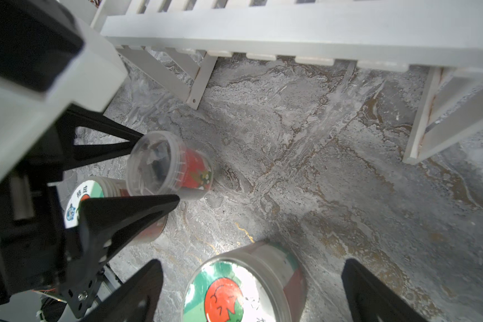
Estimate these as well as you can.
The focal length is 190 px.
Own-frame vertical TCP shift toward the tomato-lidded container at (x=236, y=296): down
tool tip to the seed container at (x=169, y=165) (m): 0.132
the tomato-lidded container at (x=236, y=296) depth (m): 0.132
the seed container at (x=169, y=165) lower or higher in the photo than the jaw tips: higher
